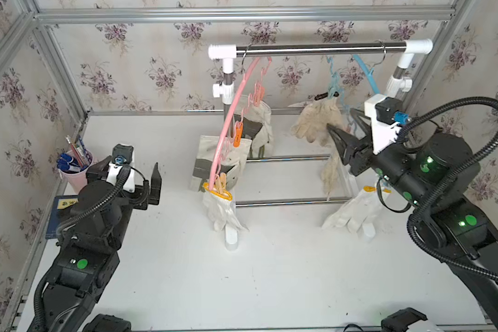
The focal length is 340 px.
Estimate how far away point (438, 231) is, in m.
0.470
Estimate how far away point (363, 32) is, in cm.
105.6
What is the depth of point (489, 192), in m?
0.892
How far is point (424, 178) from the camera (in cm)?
48.2
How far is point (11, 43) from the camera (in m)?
0.837
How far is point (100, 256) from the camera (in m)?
0.527
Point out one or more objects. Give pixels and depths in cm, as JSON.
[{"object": "blue pens in bucket", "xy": [77, 159], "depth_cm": 98.3}]
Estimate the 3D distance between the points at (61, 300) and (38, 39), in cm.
81.1
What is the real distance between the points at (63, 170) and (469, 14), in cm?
121.9
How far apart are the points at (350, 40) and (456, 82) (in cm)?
33.5
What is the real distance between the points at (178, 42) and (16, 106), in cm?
49.3
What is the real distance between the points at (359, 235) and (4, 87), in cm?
101.6
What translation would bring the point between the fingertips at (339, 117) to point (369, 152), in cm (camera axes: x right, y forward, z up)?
2.2, -8.5, -6.3
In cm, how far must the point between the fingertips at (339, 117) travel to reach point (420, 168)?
18.4
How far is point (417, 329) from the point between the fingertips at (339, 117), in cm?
42.4
